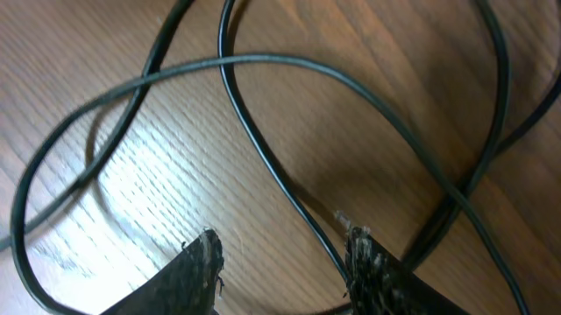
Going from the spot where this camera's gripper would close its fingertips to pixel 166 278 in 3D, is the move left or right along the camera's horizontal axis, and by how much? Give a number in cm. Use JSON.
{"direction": "left", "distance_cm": 2.7}

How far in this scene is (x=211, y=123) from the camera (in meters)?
0.151

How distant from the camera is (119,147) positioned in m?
0.152

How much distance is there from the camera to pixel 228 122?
0.495 ft

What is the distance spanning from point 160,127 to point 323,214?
0.326ft

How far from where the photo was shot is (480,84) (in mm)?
149

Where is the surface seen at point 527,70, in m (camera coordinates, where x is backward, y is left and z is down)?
(-0.149, -0.132, -0.045)

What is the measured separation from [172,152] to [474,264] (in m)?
0.177

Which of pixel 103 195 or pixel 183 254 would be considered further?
pixel 103 195

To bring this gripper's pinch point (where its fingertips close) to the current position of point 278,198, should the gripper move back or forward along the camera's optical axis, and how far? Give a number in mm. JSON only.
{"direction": "forward", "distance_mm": 59}

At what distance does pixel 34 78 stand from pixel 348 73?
166 mm

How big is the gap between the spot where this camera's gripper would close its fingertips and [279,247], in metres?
0.063

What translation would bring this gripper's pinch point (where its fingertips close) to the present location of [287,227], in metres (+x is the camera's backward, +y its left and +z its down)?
(-0.060, -0.005, 0.004)

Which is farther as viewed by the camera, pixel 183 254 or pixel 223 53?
pixel 223 53

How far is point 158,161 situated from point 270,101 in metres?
0.068

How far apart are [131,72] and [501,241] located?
0.221 m

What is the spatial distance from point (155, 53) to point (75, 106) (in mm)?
52

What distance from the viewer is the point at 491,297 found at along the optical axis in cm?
15.7

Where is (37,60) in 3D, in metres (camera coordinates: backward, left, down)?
(-0.149, 0.127, -0.051)

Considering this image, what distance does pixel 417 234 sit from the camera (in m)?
0.155

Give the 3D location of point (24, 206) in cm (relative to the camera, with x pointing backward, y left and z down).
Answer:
(-15.0, 13.5, 2.7)

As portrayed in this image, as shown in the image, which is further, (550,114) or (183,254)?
(550,114)

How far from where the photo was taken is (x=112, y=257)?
6.14 inches

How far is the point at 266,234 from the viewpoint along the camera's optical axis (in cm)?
15.5

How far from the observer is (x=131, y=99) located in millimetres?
149
